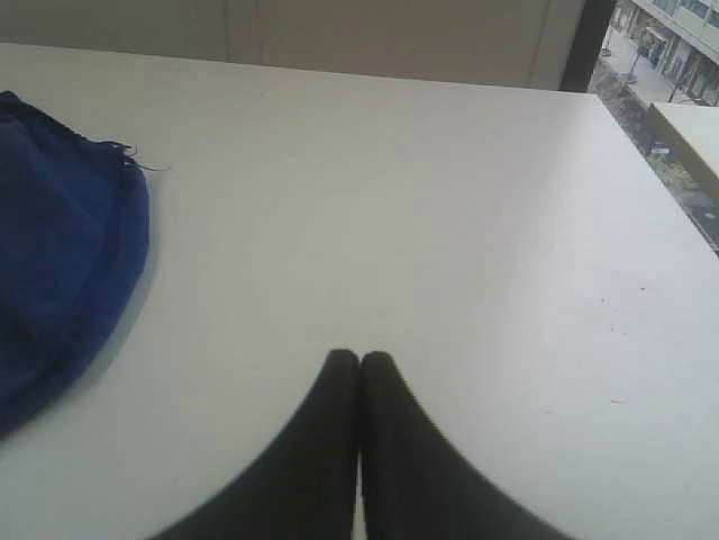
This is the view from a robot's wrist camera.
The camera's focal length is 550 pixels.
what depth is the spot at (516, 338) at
342 millimeters
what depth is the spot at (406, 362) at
321 millimeters
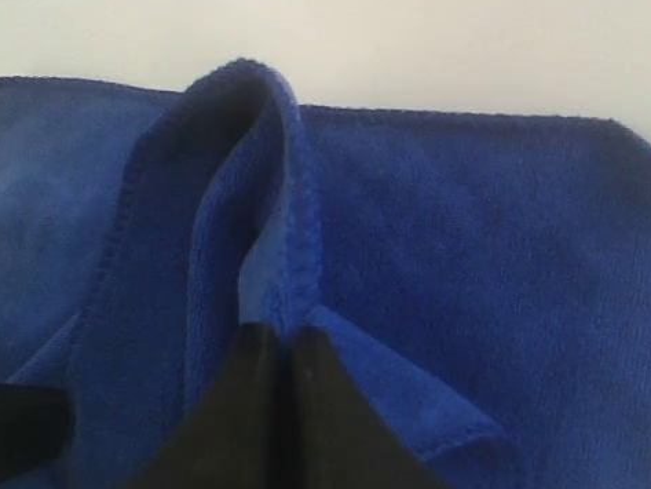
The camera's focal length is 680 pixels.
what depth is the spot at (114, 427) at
223 millimeters
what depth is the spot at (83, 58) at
283 millimeters
